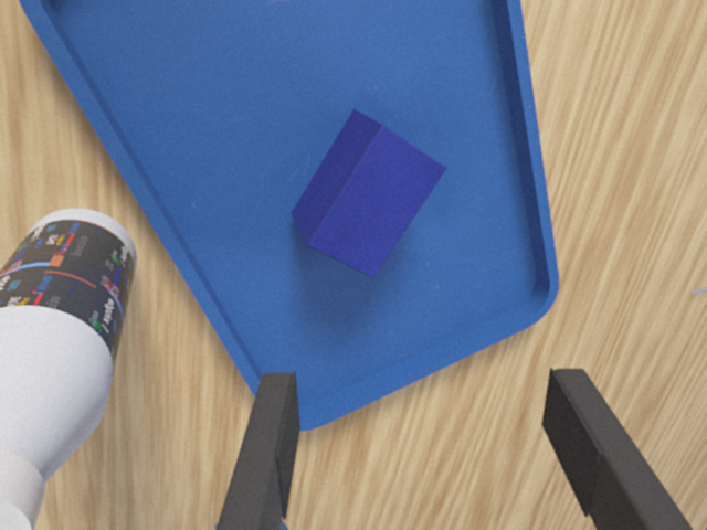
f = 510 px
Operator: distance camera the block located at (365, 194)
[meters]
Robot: Around 0.229 m
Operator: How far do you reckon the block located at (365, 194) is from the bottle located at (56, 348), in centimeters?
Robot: Around 13.4 cm
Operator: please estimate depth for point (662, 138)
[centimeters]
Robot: Around 32.3 cm
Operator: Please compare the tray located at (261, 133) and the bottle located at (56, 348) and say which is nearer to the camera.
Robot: The bottle
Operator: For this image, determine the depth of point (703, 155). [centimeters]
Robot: Around 33.8 cm
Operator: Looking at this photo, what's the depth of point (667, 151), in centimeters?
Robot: Around 32.9 cm
